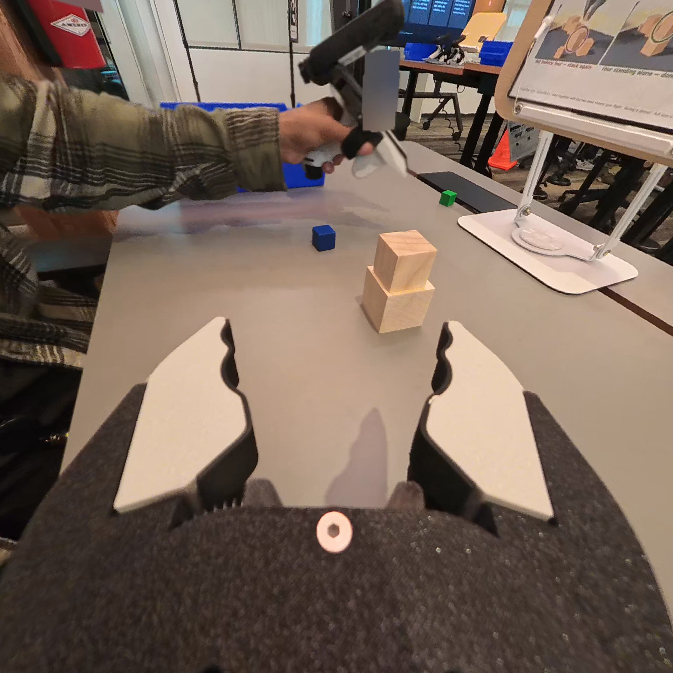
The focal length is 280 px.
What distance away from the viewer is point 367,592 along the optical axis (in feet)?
0.14

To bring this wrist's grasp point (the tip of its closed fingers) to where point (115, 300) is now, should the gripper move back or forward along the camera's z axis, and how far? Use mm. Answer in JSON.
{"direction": "forward", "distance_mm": 163}

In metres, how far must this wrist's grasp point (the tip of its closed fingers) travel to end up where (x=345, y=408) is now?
0.11

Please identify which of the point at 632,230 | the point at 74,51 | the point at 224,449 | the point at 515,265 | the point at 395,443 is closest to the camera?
the point at 224,449

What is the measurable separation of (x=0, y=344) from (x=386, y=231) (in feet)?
1.53

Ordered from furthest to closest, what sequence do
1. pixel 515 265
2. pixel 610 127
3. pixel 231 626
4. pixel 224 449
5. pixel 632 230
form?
pixel 632 230 → pixel 515 265 → pixel 610 127 → pixel 224 449 → pixel 231 626

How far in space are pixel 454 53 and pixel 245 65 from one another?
3014 mm

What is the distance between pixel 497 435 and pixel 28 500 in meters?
0.37

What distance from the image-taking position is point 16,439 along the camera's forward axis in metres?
0.24

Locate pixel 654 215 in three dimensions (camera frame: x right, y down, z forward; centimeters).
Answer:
(160.7, -61.1, 142.5)

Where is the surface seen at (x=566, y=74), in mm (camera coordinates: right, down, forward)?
(274, -312, 336)

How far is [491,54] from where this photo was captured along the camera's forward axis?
5.532 ft

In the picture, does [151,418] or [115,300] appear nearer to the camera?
[151,418]

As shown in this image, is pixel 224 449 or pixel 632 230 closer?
pixel 224 449

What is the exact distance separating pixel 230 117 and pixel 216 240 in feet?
0.49

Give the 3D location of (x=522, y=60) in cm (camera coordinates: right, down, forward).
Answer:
(25.0, -37.0, 37.9)

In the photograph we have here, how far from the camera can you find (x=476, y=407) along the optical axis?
0.08 m

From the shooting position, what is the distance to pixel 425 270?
255 mm

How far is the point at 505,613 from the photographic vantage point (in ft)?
0.13

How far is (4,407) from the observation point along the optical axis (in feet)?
0.79

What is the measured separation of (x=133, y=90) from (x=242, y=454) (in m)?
5.21

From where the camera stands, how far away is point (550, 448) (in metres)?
0.07

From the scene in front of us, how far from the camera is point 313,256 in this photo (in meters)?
0.39

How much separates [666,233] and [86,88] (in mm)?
3592

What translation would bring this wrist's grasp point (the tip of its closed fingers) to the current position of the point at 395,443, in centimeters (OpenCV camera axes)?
(4.5, 9.1, 7.2)

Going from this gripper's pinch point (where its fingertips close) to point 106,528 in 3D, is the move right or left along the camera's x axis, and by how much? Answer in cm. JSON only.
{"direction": "left", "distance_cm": 4.3}

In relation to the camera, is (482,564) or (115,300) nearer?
(482,564)
